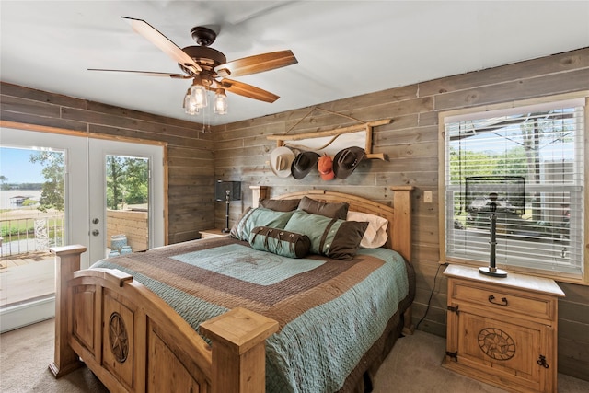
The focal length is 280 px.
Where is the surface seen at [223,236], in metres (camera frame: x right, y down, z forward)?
(-0.79, 0.45, 3.09)

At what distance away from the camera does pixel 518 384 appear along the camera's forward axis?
72.7 inches

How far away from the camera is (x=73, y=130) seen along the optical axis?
305 cm

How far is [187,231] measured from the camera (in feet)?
13.7

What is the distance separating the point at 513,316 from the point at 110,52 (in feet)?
11.1

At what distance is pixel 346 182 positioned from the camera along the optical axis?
3.08m

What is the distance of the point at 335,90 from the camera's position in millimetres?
2852

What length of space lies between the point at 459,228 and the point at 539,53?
1.45m

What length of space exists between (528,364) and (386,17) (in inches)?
94.1

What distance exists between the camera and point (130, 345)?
1518 mm

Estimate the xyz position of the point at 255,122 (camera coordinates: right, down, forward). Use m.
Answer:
(-0.56, -1.05, 3.97)

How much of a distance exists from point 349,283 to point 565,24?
208 centimetres

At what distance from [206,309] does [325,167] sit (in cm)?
211

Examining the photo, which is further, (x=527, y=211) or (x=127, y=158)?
(x=127, y=158)

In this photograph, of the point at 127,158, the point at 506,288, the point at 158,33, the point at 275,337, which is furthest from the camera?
the point at 127,158

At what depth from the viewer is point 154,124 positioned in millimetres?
3766

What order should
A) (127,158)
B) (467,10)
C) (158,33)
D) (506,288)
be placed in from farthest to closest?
(127,158) → (506,288) → (467,10) → (158,33)

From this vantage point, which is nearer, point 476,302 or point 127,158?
point 476,302

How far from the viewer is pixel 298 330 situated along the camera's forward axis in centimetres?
120

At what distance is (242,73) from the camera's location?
1729 millimetres

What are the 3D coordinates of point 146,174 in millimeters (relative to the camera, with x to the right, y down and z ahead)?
(-1983, -297, 3729)

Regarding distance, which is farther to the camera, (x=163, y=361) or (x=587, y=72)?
(x=587, y=72)

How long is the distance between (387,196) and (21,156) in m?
3.69
